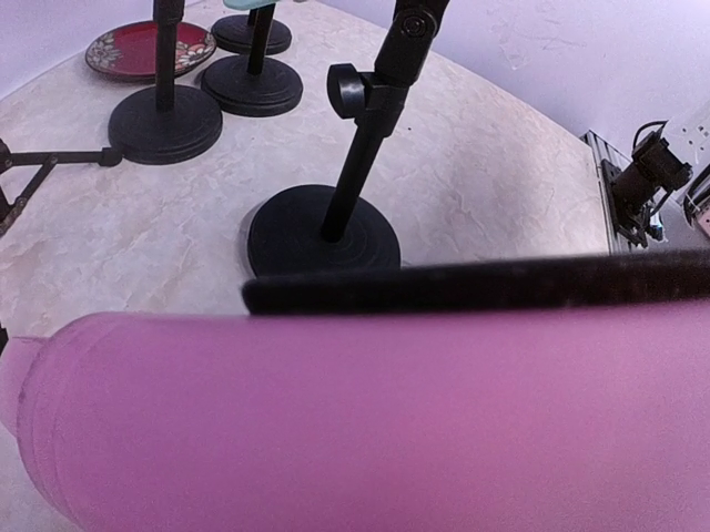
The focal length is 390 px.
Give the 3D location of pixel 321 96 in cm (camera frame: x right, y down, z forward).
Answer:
(-4.0, -19.3, 41.6)

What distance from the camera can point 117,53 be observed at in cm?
35.7

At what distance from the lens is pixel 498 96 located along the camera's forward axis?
58.5 cm

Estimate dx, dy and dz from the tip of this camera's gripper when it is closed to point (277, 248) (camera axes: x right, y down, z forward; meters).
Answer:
(-0.055, -0.063, 0.172)

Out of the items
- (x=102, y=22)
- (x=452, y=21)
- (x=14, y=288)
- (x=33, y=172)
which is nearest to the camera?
(x=14, y=288)

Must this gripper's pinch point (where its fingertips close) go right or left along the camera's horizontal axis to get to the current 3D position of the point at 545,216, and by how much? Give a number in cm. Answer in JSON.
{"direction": "right", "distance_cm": 21.9}

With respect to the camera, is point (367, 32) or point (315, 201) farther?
point (367, 32)

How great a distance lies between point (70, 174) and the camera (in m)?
0.260

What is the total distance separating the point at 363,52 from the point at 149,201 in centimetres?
40.4

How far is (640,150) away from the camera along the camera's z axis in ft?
1.482

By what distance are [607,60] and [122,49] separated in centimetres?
77.8

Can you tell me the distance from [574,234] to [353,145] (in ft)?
1.100

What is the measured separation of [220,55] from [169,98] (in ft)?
0.537

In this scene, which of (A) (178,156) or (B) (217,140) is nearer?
(A) (178,156)

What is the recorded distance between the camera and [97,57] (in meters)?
0.337

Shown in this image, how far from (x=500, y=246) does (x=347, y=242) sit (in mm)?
164

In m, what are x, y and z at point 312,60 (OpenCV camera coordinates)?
(-0.058, -0.272, 0.466)

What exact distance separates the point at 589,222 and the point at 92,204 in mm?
547

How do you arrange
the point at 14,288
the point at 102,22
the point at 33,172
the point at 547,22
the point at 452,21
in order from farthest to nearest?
the point at 452,21 > the point at 547,22 > the point at 102,22 > the point at 33,172 > the point at 14,288

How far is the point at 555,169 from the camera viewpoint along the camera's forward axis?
50.0cm

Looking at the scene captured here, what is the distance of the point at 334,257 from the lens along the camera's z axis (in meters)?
0.274

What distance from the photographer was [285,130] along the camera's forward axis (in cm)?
36.4

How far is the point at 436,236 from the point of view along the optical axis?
1.118 ft

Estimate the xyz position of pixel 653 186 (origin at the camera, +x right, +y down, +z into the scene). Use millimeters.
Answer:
(444, -120, 460)

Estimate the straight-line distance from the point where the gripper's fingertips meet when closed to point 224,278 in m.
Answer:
0.191
